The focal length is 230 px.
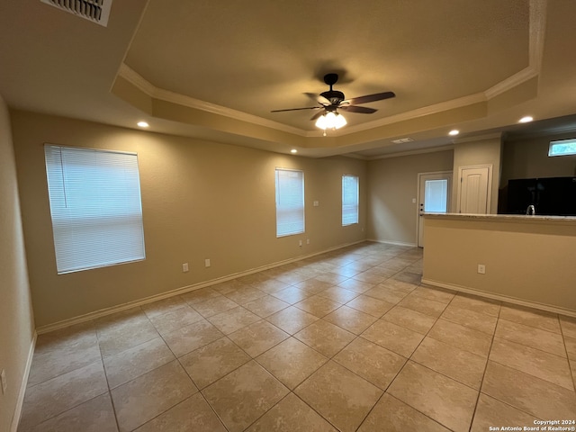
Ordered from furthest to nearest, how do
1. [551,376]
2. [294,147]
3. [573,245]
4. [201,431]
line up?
[294,147]
[573,245]
[551,376]
[201,431]

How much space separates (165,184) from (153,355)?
2.16m

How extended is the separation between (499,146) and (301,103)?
3.98m

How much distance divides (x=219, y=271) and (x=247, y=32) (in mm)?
3313

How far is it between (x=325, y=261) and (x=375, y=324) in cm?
254

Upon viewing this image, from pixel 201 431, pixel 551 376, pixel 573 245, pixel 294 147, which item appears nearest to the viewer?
pixel 201 431

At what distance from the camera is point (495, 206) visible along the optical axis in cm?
446

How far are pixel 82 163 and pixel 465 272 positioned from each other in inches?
205

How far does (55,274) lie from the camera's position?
2596 mm

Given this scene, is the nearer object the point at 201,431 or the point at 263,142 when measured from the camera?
the point at 201,431

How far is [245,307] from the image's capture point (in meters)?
3.04

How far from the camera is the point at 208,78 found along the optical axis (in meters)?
2.43

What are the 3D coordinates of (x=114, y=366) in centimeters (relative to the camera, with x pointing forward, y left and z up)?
(201, 150, -131)

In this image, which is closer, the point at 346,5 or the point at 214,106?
the point at 346,5

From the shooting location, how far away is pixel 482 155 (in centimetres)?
452

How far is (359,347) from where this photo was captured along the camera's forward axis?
2.18 m

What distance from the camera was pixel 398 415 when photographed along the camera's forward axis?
1507 millimetres

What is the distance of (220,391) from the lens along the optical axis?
173cm

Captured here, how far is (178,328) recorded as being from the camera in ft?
8.49

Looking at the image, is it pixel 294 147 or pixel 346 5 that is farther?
pixel 294 147

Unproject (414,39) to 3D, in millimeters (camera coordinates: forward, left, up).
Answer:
(1883, -1026, 1436)

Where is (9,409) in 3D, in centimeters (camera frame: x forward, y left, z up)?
(143, 171, -119)

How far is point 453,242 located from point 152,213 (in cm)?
437
